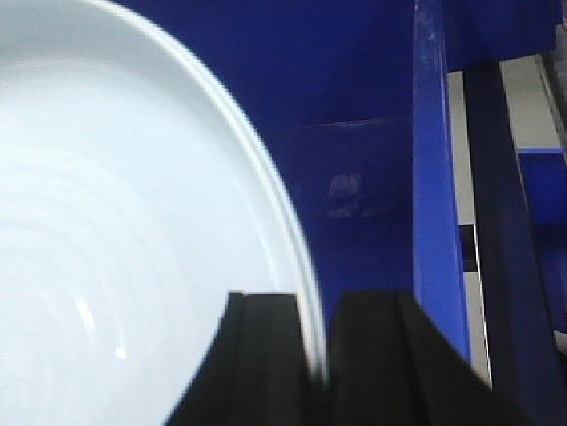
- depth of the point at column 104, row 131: 16 centimeters
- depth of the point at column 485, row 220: 51 centimeters
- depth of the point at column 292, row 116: 68 centimeters
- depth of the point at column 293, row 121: 69 centimeters
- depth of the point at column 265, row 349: 10 centimeters
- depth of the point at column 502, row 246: 48 centimeters
